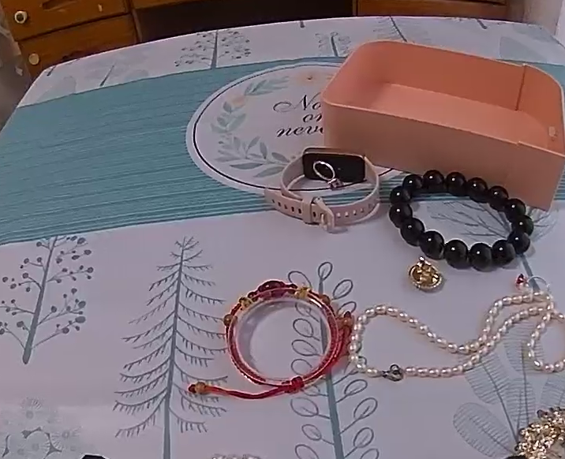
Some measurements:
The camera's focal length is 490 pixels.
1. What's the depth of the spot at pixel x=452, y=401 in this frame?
Roughly 0.248 m.
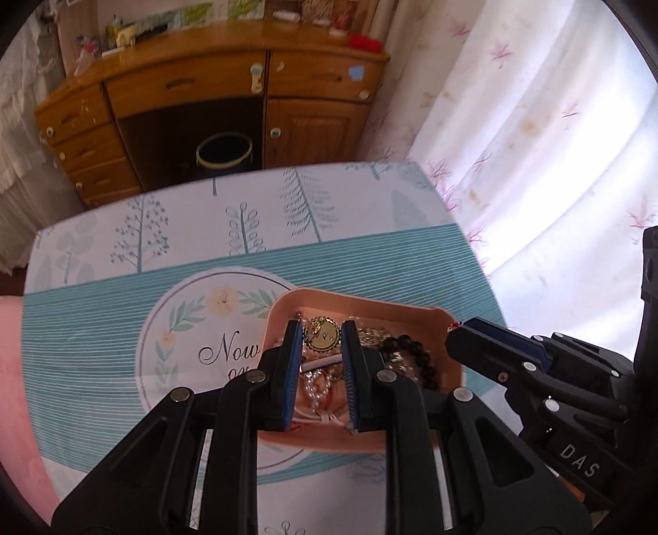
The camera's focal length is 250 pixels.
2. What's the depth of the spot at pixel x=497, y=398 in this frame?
Roughly 0.250 m.
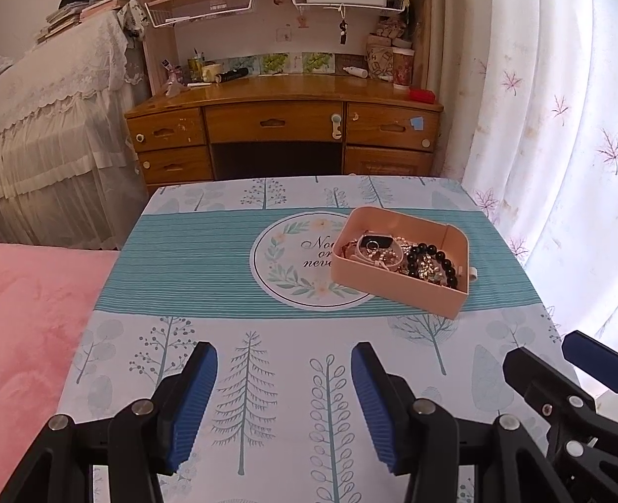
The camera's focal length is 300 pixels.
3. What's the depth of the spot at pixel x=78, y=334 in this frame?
Roughly 0.507 m.
